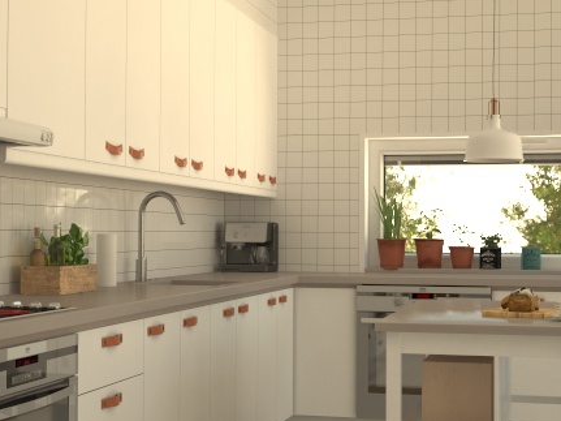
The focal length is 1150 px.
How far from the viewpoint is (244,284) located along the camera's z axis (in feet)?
17.0

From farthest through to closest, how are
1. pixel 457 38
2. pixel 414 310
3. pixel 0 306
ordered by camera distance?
pixel 457 38, pixel 414 310, pixel 0 306

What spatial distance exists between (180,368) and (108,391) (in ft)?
2.41

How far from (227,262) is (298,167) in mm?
709

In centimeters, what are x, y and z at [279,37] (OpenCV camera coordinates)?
(-1, -104, 693)

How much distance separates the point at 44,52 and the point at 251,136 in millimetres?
2671

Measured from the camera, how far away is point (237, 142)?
6028mm

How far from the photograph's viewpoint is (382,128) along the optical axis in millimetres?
6785

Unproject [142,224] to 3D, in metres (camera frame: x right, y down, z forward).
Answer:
(-0.64, 0.07, 5.34)

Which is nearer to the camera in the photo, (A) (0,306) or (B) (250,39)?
(A) (0,306)

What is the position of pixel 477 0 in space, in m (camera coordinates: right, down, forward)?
(1.13, -1.21, 6.67)

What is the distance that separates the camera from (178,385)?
14.3 feet

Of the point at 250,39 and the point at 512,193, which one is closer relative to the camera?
the point at 250,39

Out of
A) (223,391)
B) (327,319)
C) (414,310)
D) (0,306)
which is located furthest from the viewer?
(327,319)

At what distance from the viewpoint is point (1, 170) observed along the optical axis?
163 inches

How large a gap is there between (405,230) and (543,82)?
1.17m

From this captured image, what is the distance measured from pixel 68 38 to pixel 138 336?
1.04 meters

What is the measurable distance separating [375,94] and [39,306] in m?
3.76

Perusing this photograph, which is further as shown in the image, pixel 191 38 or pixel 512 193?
pixel 512 193

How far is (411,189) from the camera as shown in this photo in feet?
22.7

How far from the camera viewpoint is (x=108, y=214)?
5154 millimetres

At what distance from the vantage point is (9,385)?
2.95 meters

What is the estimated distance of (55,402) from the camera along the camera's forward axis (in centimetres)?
323
